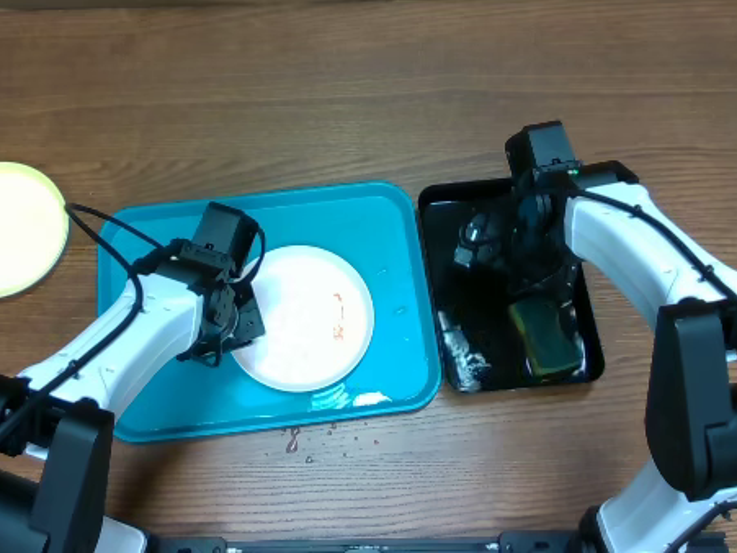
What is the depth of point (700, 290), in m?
0.493
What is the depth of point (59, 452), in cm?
43.8
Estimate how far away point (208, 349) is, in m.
0.806
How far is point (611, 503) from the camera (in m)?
0.662
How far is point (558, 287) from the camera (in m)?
0.818
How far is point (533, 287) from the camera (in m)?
0.829
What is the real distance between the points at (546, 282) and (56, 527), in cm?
57.5
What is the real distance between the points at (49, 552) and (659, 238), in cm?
46.7
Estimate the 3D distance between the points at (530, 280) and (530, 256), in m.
0.053
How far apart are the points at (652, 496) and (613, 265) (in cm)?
18.1
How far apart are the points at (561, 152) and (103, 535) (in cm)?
53.7
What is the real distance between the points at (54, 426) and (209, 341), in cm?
30.6
